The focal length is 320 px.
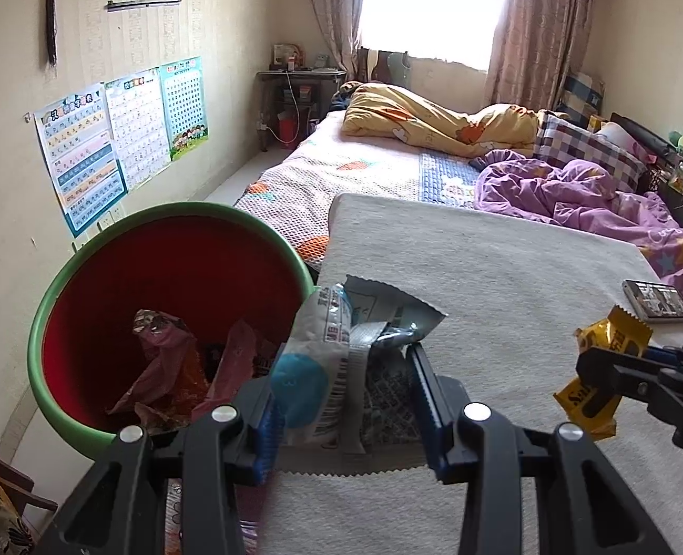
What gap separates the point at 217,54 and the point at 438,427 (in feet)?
7.643

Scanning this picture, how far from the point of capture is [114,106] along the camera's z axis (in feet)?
3.424

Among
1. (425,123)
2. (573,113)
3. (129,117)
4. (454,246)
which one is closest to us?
(454,246)

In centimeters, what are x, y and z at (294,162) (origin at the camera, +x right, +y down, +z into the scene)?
(-19.7, -47.9, 127.7)

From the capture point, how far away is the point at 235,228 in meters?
0.280

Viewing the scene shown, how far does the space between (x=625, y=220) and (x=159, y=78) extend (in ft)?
7.042

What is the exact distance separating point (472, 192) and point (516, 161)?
0.296m

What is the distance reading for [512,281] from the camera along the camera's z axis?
31.3 cm

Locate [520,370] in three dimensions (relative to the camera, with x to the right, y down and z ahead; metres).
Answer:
(0.147, 0.078, 0.230)

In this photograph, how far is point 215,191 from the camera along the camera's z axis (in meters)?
2.093

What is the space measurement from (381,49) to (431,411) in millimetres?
2914

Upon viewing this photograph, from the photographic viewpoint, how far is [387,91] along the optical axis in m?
1.633

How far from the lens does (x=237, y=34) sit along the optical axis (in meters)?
1.754

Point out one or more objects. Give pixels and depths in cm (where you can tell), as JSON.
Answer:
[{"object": "green basin", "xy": [39, 319]}, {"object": "crumpled white-and-blue wrapper", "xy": [339, 361], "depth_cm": 9.1}]

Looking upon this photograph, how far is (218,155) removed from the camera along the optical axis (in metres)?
2.053

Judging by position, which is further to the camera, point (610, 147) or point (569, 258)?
point (610, 147)

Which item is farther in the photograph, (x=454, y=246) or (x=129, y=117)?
(x=129, y=117)

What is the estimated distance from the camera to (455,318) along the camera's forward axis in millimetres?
273
